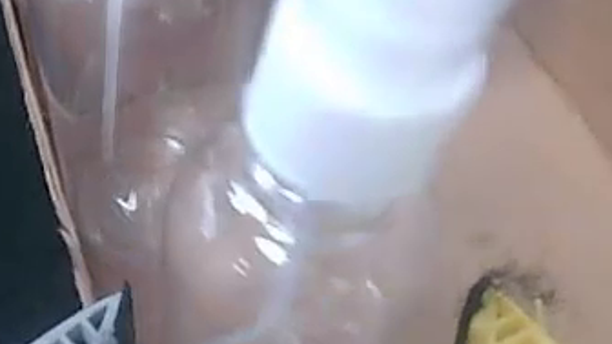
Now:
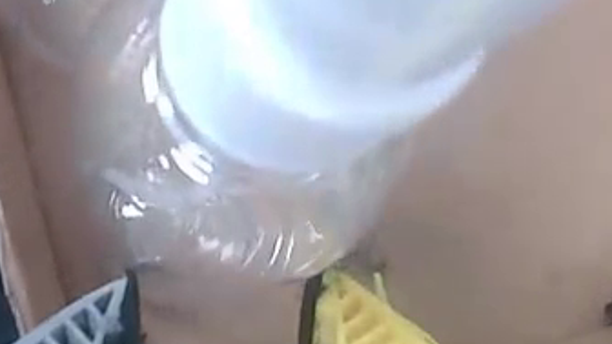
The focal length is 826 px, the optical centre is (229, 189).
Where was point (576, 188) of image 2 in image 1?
out of view
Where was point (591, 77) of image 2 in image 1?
[607, 236]
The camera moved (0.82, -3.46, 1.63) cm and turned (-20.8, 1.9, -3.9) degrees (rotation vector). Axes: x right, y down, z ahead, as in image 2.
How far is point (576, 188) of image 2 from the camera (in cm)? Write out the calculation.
Same point in image 1: out of view, so can't triangulate
Depth by eye ~ 19.6 cm
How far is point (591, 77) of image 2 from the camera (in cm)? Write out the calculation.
Same point in image 1: (607, 236)
Lens distortion: small
Corrected for the turn = (607, 236) rotated by (20.8, -1.9, 3.9) degrees = (595, -44)
Shift in y = -44 - 77 = -121 px
Pixels from centre = -44 - 189 = -233 px
Depth = (focal length * move down - pixels from centre * move ahead) / shift = (826 * (-3.46) - (-233) * 1.63) / (-121) = (-2857.96 - (-379.79)) / (-121) = -2478.17 / (-121) = 20.5 cm
